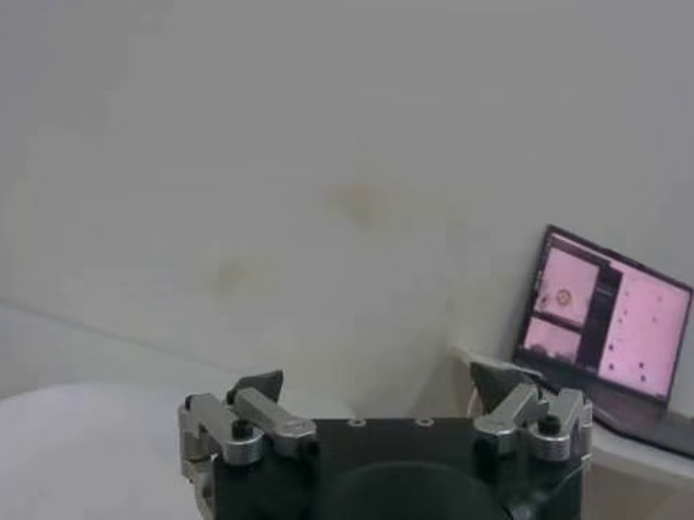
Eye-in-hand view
From where the picture was taken, the laptop near 604,331 is about 83.1 centimetres away.
The surface at 314,310 appears at a camera distance of 76.0 centimetres.
Of the surface at 200,147 and the surface at 659,442, the one nearer the lens is the surface at 659,442.
The depth of the surface at 399,266 exceeds that of the surface at 151,91 by 10.3 centimetres.
The laptop near 604,331 and the surface at 659,442 are 30.6 centimetres apart.
Seen from the camera, the surface at 485,222 lies at a depth of 80.3 centimetres.
The distance from the camera to the surface at 584,228 is 84.5 centimetres.
A string stretched from the surface at 584,228 to the surface at 314,310 would measure 51.7 centimetres.
